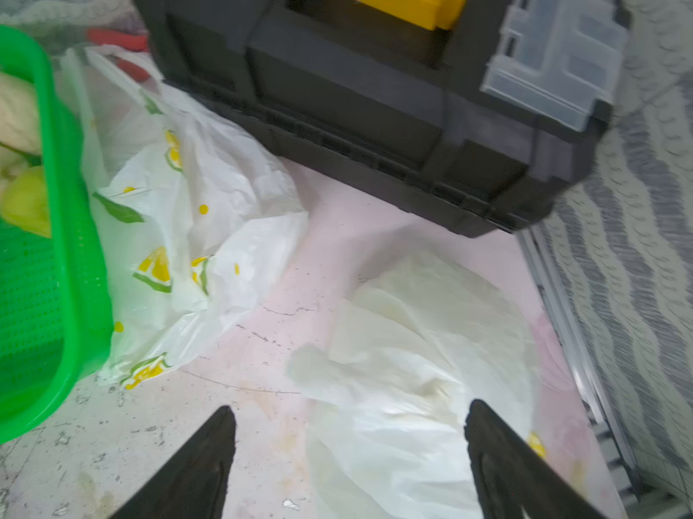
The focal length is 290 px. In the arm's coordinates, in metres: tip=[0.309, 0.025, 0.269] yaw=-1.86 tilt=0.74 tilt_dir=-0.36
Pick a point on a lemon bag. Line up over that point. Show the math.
Lemon bag: pixel (200, 215)
Where the gripper would land: (335, 362)
Gap right in the picture ≈ -0.151 m
Gap up in the picture ≈ 0.145 m
Picture right, in the arm's axes = (cos(yaw), sin(yaw)) = (cos(-1.86), sin(-1.86)) = (-0.285, -0.958)
Picture up, in the arm's axes = (-sin(yaw), cos(yaw)) = (0.958, -0.285)
Move = gap right × picture right + gap up × picture up = -0.151 × (-0.285, -0.958) + 0.145 × (0.958, -0.285) = (0.182, 0.103) m
Goal = tip + move = (0.309, 0.025) + (0.182, 0.103) = (0.491, 0.128) m
Length of the move = √(0.182² + 0.103²) = 0.209 m
Lined up already (within 0.02 m)? 0.209 ≥ 0.02, so no
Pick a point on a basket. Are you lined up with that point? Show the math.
Basket: pixel (32, 282)
Where the gripper would land: (335, 362)
Gap right in the picture ≈ -0.345 m
Gap up in the picture ≈ 0.081 m
Picture right, in the arm's axes = (cos(yaw), sin(yaw)) = (cos(-1.86), sin(-1.86)) = (-0.285, -0.958)
Picture up, in the arm's axes = (-sin(yaw), cos(yaw)) = (0.958, -0.285)
Move = gap right × picture right + gap up × picture up = -0.345 × (-0.285, -0.958) + 0.081 × (0.958, -0.285) = (0.176, 0.307) m
Goal = tip + move = (0.309, 0.025) + (0.176, 0.307) = (0.485, 0.332) m
Length of the move = √(0.176² + 0.307²) = 0.354 m
Lined up (within 0.02 m)? 0.354 ≥ 0.02, so no
